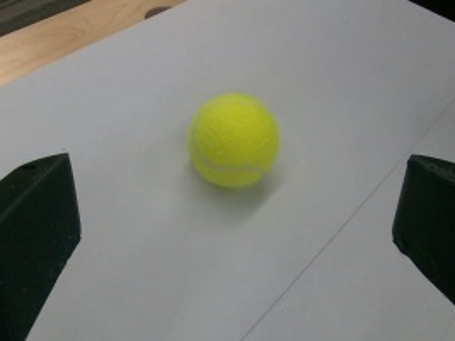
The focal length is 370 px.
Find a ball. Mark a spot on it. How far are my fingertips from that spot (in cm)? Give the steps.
Where the fingertips would meet: at (229, 188), depth ~ 10.8 cm
Ball: at (234, 138), depth ~ 24.2 cm
Ahead = object depth - fingertip depth = 24.2 - 10.8 = 13.4 cm
Right of the fingertips ~ 0.9 cm
Down from the fingertips ~ -3.8 cm
Total distance = sqrt(ahead**2 + right**2 + down**2) = sqrt(13.4**2 + 0.9**2 + (-3.8)**2) = 14.0 cm
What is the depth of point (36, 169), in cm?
8.4
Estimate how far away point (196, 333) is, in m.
0.225
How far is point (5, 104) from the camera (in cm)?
32.0
